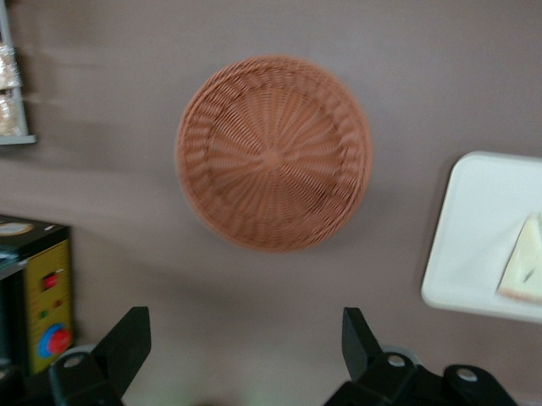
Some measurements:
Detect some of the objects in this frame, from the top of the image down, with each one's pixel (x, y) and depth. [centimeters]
1. gray rack: [16, 95], 52.9 cm
2. brown wicker basket: [273, 152], 53.1 cm
3. white rectangular tray: [489, 197], 52.4 cm
4. black and yellow machine: [36, 327], 55.4 cm

